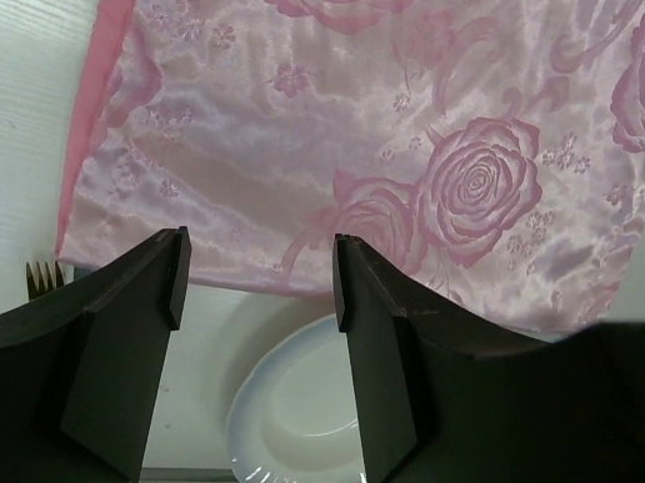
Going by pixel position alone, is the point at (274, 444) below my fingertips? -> Yes.
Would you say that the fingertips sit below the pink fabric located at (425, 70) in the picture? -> Yes.
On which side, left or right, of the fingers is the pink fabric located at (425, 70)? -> Right.
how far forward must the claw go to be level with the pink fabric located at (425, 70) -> 0.229 metres.
